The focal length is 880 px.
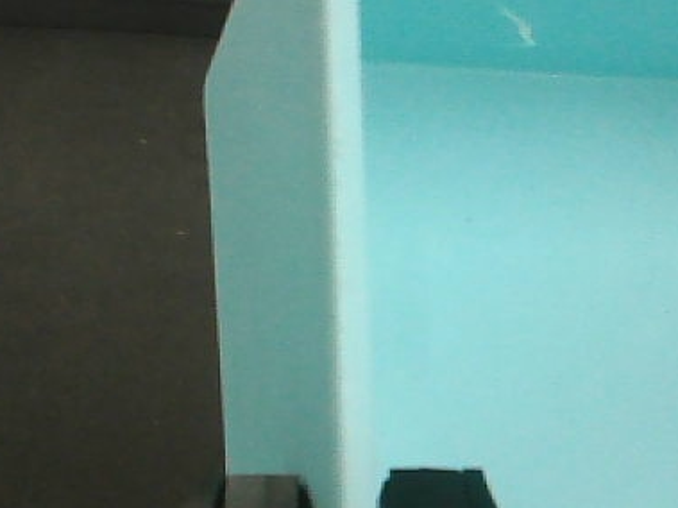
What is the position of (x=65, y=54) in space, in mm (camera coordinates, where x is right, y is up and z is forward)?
(-259, 189, 838)

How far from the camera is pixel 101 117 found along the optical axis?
777 mm

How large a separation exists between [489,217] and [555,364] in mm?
42

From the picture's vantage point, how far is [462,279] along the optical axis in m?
0.229

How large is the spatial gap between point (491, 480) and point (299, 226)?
0.378ft

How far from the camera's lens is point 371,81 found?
246 mm

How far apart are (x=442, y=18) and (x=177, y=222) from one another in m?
0.498

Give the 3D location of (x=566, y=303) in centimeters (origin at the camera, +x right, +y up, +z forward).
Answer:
(5.8, -1.3, 22.9)

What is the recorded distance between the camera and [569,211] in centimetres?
23.6

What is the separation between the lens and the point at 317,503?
0.337 ft

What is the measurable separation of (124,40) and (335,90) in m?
0.812

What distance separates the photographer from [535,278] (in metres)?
0.229

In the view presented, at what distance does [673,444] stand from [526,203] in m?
0.072

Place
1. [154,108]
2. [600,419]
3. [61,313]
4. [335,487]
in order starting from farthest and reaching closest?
1. [154,108]
2. [61,313]
3. [600,419]
4. [335,487]

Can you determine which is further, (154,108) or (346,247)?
(154,108)

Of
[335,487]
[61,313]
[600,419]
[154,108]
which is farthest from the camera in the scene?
[154,108]

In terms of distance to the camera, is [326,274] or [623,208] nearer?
[326,274]

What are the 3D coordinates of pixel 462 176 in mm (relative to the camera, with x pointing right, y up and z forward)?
(33, 21, 238)

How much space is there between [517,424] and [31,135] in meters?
0.625

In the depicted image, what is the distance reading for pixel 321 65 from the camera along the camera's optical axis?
4.45 inches

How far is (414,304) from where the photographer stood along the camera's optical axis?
8.96 inches

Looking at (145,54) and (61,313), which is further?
(145,54)

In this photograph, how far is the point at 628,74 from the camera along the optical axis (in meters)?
0.252
